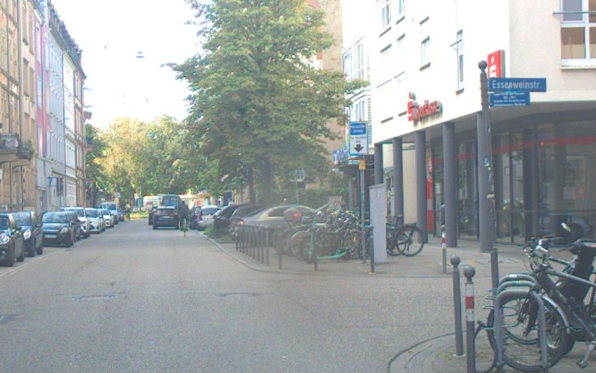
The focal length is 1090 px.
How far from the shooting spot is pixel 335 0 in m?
73.0

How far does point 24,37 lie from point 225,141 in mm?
29401

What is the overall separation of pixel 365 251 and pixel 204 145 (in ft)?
77.1

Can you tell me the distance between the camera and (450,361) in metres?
10.5

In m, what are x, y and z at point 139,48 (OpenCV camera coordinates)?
(-7.43, -6.20, 50.81)

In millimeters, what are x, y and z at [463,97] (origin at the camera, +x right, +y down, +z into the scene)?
(4066, -2100, 27719)

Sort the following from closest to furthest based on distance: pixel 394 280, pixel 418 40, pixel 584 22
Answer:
pixel 394 280 < pixel 584 22 < pixel 418 40

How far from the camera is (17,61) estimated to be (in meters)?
66.9

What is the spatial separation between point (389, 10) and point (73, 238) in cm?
1754

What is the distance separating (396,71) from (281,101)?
34.0ft

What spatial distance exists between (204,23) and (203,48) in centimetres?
143

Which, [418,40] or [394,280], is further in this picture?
[418,40]

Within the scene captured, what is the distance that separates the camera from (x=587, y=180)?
27498mm

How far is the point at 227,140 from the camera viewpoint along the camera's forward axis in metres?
48.7

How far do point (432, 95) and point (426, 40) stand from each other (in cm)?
184

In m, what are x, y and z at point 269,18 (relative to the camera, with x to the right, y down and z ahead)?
(-1.20, -6.69, 45.95)

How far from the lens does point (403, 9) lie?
113ft

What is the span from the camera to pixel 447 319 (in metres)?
14.1

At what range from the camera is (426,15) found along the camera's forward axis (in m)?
31.2

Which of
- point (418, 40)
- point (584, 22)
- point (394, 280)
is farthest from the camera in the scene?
point (418, 40)

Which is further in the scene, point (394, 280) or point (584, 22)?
point (584, 22)

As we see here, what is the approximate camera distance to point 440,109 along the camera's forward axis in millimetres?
29675
